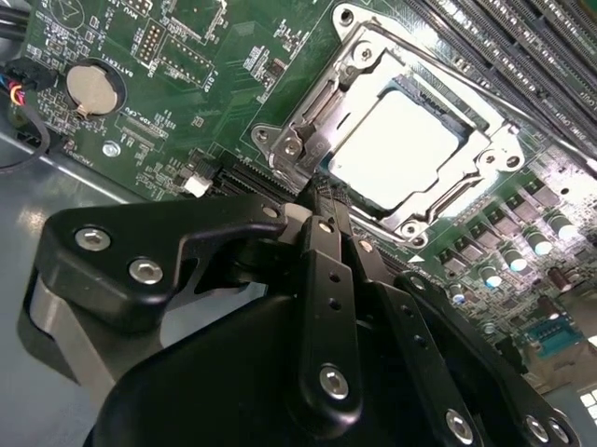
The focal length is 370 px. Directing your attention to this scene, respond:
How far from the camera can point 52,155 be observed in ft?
0.540

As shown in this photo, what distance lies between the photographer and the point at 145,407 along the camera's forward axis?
5.2 centimetres

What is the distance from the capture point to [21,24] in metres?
0.149

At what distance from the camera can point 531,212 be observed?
166 mm

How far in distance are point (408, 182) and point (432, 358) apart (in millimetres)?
95

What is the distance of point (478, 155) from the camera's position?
6.08 inches

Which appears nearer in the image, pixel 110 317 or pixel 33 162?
pixel 110 317

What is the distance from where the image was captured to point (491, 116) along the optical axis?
0.148 meters

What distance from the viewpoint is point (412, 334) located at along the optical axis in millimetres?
84

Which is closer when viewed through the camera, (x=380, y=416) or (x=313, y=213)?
(x=380, y=416)

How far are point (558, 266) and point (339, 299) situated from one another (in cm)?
16.7

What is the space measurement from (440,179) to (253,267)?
9.6 cm

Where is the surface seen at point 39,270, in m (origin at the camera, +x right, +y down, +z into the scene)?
(-0.048, 0.009, 0.069)

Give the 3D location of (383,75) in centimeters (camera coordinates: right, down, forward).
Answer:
(3.2, -5.4, 13.6)

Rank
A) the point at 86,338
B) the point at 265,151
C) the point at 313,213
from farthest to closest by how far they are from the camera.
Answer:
the point at 265,151
the point at 313,213
the point at 86,338

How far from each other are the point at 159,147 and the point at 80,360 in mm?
117

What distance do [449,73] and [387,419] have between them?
124mm

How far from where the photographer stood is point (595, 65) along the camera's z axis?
135 mm

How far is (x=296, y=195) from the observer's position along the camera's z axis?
176 millimetres

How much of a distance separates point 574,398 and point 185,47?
257 millimetres

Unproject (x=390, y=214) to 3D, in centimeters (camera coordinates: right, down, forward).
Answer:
(4.3, -0.3, 17.2)

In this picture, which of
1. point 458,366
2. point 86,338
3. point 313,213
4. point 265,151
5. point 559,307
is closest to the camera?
point 86,338

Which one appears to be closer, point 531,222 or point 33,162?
point 33,162
